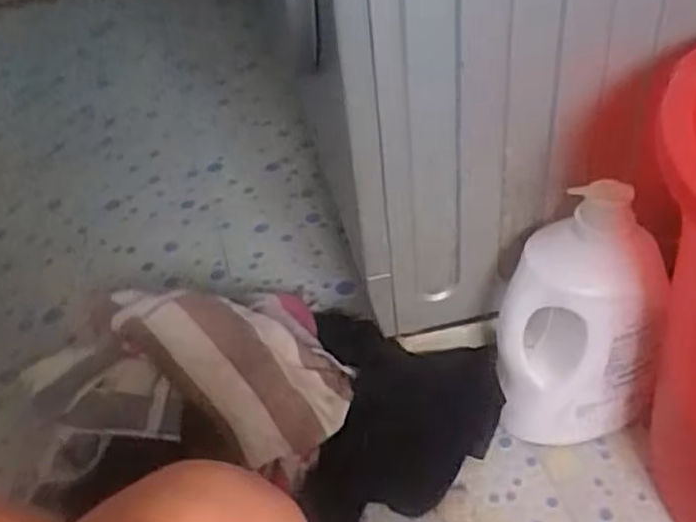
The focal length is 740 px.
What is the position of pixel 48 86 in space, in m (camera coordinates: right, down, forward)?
(-0.675, -0.393, 1.690)

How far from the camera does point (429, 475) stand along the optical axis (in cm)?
89.5

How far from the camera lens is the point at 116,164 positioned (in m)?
1.44

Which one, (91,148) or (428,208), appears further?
(91,148)

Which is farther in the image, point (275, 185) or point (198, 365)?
point (275, 185)

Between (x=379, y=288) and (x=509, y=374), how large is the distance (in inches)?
7.34

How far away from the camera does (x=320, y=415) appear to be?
0.88 metres

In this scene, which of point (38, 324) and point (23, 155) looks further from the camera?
point (23, 155)

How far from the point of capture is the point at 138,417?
83.4 centimetres

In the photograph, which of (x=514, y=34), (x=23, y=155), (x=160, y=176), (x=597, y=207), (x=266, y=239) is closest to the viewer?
(x=597, y=207)

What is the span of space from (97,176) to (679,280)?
1.12 m

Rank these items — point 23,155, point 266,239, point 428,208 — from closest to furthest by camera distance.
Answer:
1. point 428,208
2. point 266,239
3. point 23,155

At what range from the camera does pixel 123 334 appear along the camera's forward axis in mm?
886

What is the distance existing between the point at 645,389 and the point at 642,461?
0.09m

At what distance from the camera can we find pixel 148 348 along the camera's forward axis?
86.6cm

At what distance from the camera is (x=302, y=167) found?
4.668 feet

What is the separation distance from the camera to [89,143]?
1516 millimetres

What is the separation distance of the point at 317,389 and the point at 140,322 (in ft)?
0.74

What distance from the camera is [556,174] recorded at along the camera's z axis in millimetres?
793

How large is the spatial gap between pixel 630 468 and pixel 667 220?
0.984ft

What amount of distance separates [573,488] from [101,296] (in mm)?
755

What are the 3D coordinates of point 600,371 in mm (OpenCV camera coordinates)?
(281, 123, 817)

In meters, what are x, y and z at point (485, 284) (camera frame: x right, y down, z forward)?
(0.165, 0.028, 0.886)
